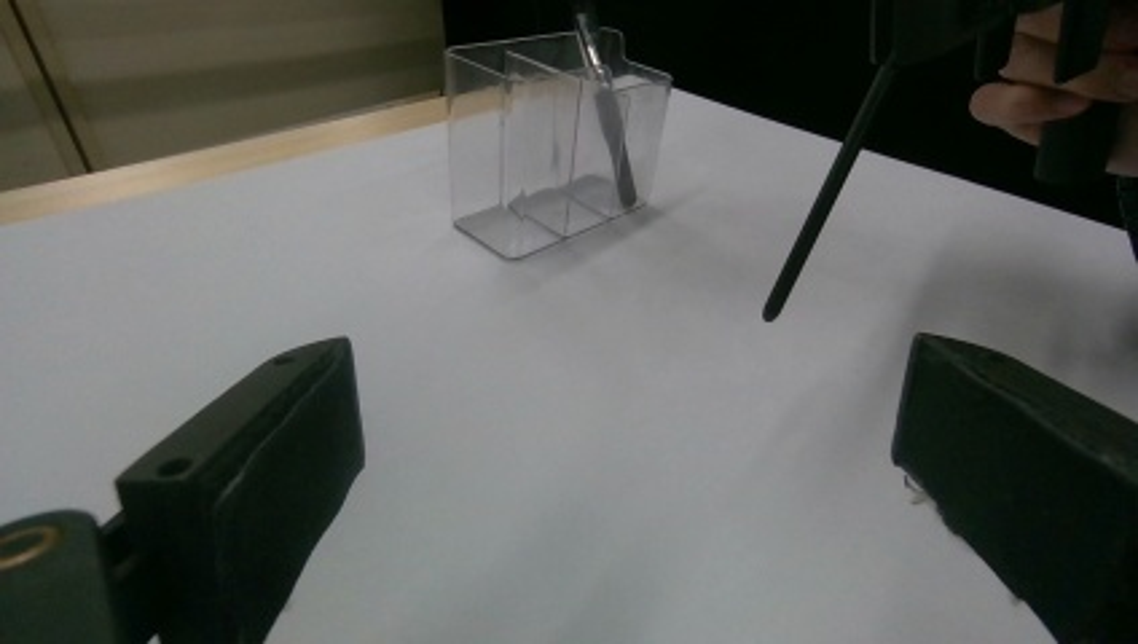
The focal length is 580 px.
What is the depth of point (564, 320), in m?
0.291
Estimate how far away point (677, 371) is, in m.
0.269
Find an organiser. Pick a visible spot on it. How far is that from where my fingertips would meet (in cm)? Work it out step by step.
Where the fingertips would meet: at (619, 361), depth: about 11.4 cm
Organiser: at (538, 148), depth: about 29.5 cm
Forward = object depth - fingertip depth = 29.5 - 11.4 = 18.1 cm
Right of the fingertips: about -2.6 cm
Down from the fingertips: about -9.6 cm
Distance = sqrt(forward^2 + right^2 + down^2) = sqrt(18.1^2 + (-2.6)^2 + (-9.6)^2) = 20.7 cm
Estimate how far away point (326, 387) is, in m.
0.080
